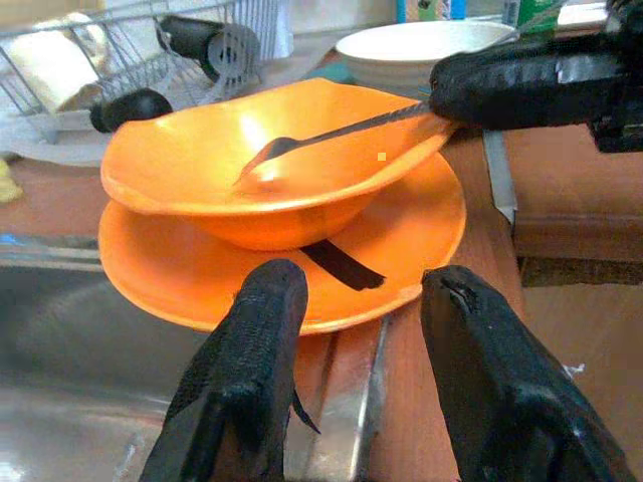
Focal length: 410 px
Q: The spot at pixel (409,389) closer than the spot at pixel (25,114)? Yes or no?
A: Yes
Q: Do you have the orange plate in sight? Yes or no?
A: Yes
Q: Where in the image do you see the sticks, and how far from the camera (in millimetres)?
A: Not in frame
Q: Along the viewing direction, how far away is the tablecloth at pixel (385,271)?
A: Tablecloth not found
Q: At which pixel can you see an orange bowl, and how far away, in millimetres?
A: (252,171), 272 millimetres
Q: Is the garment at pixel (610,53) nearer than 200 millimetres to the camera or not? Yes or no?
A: No garment visible
